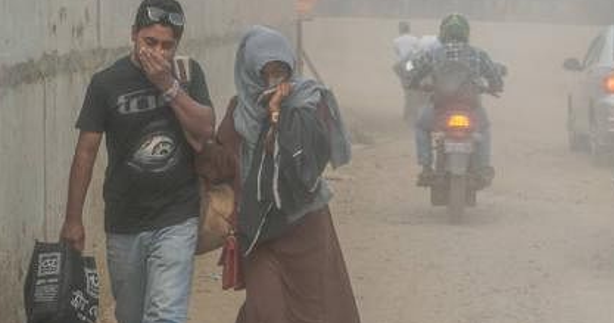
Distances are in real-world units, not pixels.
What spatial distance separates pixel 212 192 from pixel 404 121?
18891 mm

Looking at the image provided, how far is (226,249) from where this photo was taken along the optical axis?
238 inches

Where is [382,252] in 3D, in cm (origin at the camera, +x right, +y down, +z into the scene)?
(50, 61, 1133)

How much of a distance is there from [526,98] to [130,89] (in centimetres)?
2587

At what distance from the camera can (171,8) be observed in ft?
19.0

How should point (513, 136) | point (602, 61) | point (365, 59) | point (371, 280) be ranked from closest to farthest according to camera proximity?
point (371, 280)
point (602, 61)
point (513, 136)
point (365, 59)

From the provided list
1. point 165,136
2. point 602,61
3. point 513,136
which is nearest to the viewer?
point 165,136

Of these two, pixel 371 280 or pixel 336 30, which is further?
pixel 336 30

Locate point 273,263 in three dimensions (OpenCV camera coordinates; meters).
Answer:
(-0.12, 0.36, 5.99)

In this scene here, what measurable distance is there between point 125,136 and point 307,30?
40.7m

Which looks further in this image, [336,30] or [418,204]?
[336,30]

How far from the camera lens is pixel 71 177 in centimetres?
588

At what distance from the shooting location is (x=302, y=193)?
19.3 feet

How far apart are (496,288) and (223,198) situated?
3.91m

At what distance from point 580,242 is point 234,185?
19.7 feet

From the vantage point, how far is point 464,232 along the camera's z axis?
1234cm

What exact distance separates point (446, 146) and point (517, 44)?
25586 mm

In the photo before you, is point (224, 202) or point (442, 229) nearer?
point (224, 202)

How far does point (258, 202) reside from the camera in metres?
5.91

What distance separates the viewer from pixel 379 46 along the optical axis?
43282 millimetres

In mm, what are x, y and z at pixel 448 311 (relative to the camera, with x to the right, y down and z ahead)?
(745, 792, 8983)

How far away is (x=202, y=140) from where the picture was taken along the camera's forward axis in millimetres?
5864

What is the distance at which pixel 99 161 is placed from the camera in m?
8.94
